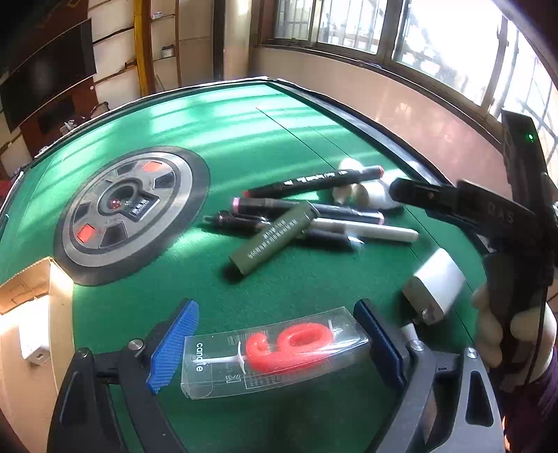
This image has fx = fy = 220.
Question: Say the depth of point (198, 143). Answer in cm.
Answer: Approx. 28.1 centimeters

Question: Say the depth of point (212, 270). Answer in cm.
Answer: Approx. 16.3 centimeters

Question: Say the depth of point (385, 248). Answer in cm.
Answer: Approx. 18.9 centimeters

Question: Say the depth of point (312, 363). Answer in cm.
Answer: Approx. 7.9 centimeters

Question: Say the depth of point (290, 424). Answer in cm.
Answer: Approx. 10.0 centimeters

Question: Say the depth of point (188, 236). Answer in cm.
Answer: Approx. 18.1 centimeters

